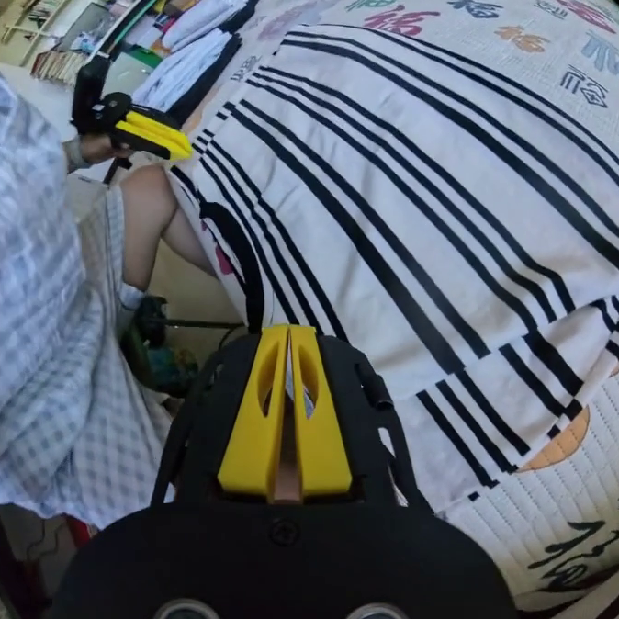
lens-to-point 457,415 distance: 0.181 meters
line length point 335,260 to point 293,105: 0.266 meters
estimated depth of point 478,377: 0.178 meters
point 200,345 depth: 1.183 meters
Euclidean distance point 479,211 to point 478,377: 0.141 meters
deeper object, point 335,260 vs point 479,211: Point 335,260
